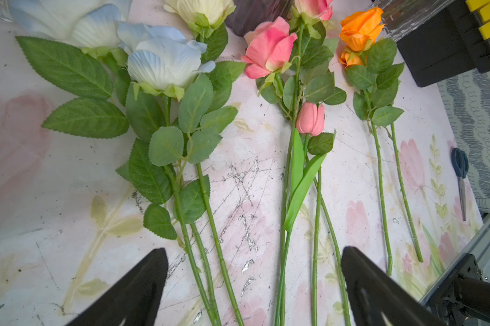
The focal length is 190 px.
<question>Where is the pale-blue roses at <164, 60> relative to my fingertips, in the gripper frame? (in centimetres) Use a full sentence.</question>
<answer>Measured from the fingertips in the gripper's frame, the pale-blue roses at <164, 60> lies 7.4 centimetres to the left, 7.8 centimetres up and 11.0 centimetres forward.</answer>
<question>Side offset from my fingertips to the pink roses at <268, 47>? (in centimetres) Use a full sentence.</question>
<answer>Laterally, the pink roses at <268, 47> lies away from the gripper tips by 1.7 centimetres to the right.</answer>
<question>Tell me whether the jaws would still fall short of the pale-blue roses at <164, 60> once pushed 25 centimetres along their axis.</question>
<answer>No</answer>
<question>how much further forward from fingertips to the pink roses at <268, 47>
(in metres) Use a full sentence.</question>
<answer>Along the gripper's pointing direction, the pink roses at <268, 47> lies ahead of the fingertips by 0.200 metres.</answer>
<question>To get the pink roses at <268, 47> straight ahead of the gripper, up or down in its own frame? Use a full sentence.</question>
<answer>In gripper coordinates, the vertical direction toward the pink roses at <268, 47> is up.</answer>
